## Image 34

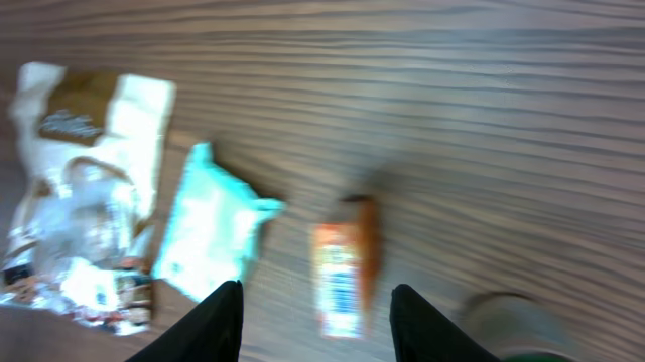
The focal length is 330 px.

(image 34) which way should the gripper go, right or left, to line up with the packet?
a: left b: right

a

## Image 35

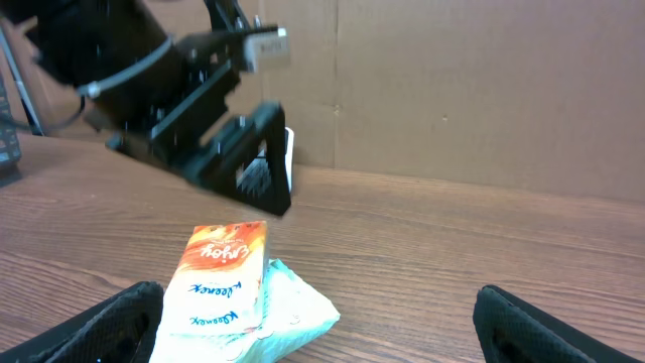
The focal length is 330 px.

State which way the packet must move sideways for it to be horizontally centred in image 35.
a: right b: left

a

